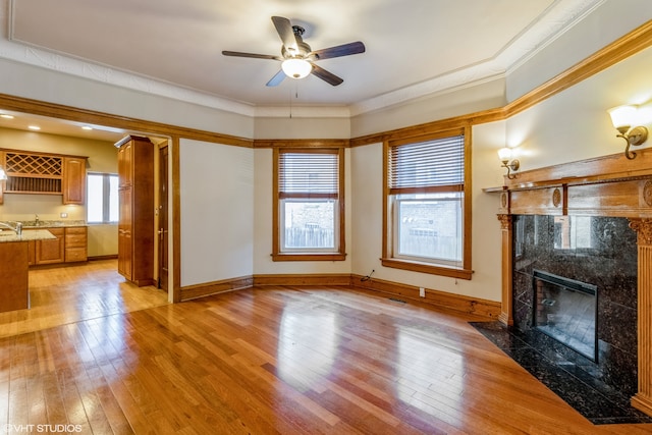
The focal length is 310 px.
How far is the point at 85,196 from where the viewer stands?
736 centimetres

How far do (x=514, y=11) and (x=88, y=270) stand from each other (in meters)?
8.27

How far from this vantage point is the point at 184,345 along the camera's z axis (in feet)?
9.65

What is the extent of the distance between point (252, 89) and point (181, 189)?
68.8 inches

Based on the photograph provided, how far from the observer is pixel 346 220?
5.11 meters

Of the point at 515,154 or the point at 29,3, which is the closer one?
the point at 29,3

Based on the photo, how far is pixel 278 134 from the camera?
5102 millimetres

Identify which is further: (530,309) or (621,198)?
(530,309)

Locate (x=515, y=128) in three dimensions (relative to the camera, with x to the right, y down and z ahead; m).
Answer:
(2.11, -0.99, 3.40)

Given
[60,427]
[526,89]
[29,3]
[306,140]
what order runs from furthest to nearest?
1. [306,140]
2. [526,89]
3. [29,3]
4. [60,427]

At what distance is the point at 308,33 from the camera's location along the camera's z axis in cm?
296

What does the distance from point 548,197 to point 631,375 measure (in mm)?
1468

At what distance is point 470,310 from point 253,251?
11.1ft

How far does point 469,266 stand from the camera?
3875 mm

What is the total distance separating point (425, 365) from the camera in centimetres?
259

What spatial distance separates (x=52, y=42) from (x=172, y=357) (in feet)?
11.1

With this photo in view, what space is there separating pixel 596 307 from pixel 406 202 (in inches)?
99.7

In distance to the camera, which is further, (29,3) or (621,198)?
(29,3)

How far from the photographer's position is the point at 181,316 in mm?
3758

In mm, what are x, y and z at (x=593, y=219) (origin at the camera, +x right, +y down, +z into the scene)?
(2140, 16, 2447)

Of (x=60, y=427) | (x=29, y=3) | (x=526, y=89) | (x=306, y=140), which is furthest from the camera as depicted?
(x=306, y=140)

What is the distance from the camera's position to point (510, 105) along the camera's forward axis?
3.40 meters

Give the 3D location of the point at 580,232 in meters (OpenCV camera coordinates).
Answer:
(2.14, 0.13, 2.57)
